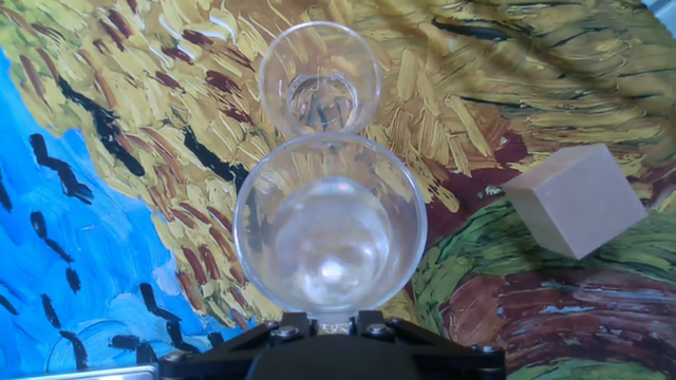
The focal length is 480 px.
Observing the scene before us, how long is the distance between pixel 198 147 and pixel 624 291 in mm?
363

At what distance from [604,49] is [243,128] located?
29.7 cm

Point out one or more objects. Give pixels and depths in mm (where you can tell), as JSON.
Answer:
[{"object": "taller clear tumbler", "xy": [330, 228]}, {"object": "tan block", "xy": [576, 201], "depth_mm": 327}, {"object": "shorter clear cup", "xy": [318, 78]}]

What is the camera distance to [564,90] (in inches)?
14.75

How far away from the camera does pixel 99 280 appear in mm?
379

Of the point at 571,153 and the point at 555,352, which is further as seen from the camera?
the point at 555,352

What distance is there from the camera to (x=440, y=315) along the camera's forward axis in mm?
387

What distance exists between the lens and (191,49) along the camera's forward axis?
37.8cm

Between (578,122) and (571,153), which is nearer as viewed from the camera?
(571,153)

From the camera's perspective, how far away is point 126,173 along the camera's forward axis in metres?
0.377

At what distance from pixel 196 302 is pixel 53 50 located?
0.743 ft

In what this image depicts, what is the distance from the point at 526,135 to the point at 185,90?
0.275 meters

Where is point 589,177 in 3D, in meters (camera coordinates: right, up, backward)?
(0.170, 0.005, -0.328)

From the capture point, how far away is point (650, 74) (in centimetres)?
38.7

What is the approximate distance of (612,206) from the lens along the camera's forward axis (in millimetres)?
328

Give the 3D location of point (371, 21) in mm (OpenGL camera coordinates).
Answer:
(24, 129, -377)

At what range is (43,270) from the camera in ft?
1.241
